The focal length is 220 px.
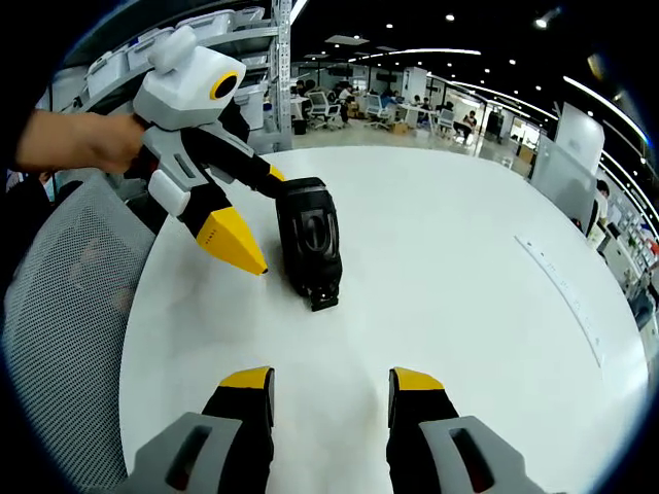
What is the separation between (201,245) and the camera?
0.370 ft

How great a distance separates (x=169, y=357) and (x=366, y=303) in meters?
0.19

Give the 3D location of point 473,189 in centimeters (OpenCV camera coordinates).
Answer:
(32.0, -16.4, 40.3)

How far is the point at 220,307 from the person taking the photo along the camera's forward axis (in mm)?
183

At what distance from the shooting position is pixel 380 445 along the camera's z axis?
4.23 inches

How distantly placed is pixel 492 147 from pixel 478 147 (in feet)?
1.86

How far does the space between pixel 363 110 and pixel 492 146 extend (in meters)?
3.24

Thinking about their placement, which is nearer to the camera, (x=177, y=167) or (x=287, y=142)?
(x=177, y=167)

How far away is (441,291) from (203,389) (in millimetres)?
236

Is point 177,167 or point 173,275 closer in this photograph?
point 177,167

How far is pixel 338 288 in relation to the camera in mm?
191

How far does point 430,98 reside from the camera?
12.554ft

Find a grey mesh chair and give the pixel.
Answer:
[72,310]

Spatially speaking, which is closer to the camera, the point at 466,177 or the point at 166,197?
the point at 166,197

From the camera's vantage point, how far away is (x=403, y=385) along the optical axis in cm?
8.4

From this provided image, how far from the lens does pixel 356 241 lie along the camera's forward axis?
25.2 centimetres

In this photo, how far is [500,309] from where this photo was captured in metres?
0.18

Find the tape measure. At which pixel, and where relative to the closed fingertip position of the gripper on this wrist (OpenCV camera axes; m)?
(310,242), offset (-0.021, -0.076, 0.038)

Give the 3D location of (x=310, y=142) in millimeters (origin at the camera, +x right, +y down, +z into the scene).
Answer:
(-348, -1894, 3089)
